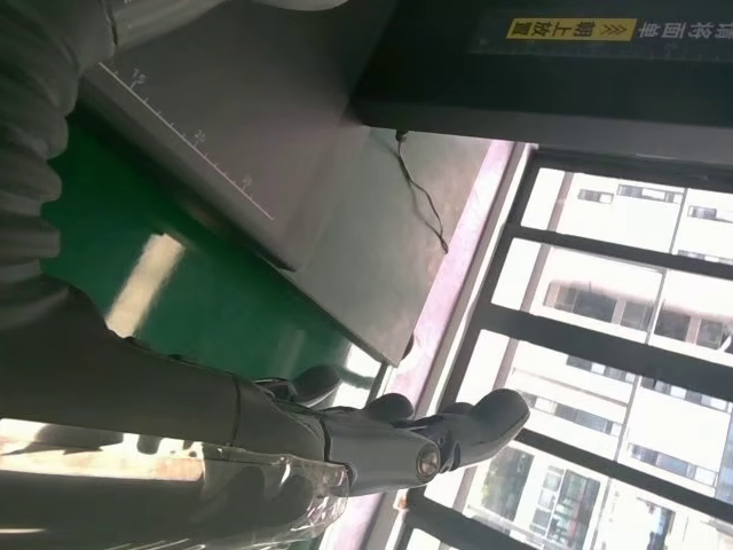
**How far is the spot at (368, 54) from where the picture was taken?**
42.3 cm

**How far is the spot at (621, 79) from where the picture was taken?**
32.2 cm

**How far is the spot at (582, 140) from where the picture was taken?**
34.4 cm

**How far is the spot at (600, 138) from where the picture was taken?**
33.3 cm

